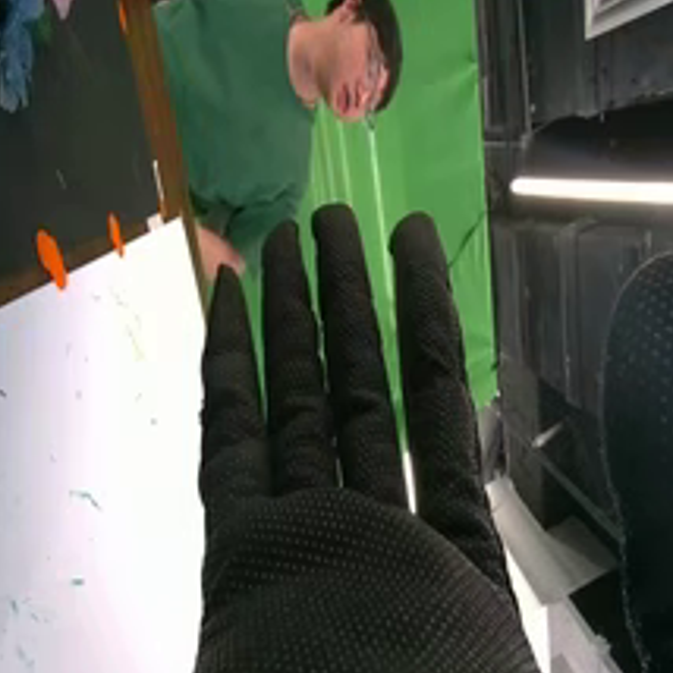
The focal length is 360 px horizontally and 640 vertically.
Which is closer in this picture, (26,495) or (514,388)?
(26,495)

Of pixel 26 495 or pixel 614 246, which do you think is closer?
pixel 26 495

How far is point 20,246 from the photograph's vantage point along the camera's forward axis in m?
0.173

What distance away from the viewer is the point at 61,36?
0.775 feet

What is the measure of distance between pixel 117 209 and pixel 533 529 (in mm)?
2221

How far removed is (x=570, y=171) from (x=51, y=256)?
1808 mm

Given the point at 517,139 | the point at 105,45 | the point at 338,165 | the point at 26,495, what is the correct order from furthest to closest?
the point at 517,139, the point at 338,165, the point at 105,45, the point at 26,495

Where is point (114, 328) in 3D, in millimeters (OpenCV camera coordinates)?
(-155, -3, 247)

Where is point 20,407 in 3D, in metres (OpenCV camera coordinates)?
(-0.143, 0.018, 0.160)

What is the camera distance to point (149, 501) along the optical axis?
25.9 centimetres

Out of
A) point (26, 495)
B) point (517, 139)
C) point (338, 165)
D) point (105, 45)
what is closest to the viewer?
point (26, 495)

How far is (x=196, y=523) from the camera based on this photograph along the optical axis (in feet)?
1.125

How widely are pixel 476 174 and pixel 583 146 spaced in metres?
0.633

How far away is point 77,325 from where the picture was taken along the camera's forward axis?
0.207 m

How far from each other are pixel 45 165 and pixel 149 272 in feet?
0.397

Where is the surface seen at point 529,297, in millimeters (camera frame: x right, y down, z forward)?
(964, -110, 1761)

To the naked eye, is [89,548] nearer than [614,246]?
Yes

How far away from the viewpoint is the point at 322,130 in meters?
1.128

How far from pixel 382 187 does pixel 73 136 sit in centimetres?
101.6

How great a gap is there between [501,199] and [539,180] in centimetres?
27.1

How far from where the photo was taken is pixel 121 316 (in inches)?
10.22

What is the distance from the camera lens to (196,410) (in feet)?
1.309

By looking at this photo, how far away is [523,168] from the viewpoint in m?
1.690
